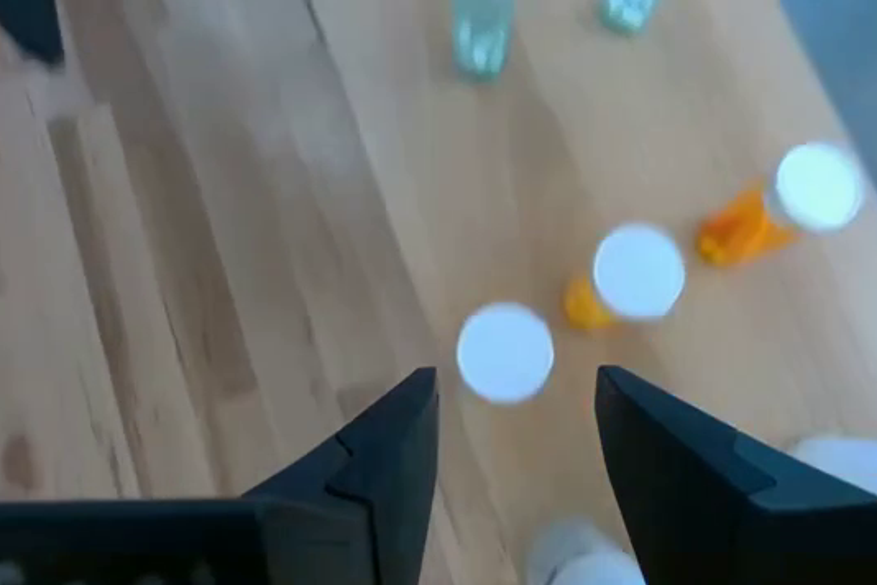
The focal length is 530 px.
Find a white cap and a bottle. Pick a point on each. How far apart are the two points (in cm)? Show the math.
White cap: pixel (506, 337), depth ≈ 14.2 cm
Bottle: pixel (798, 204), depth ≈ 15.4 cm
Difference in the image plane ≈ 9.4 cm
Depth difference = 15.4 - 14.2 = 1.2 cm
Straight-line distance = sqrt(difference in the image plane^2 + depth difference^2) = sqrt(9.4^2 + 1.2^2) = 9.5 cm
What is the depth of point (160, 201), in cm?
36.3
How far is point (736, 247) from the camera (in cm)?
19.9
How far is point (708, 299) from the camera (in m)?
0.217
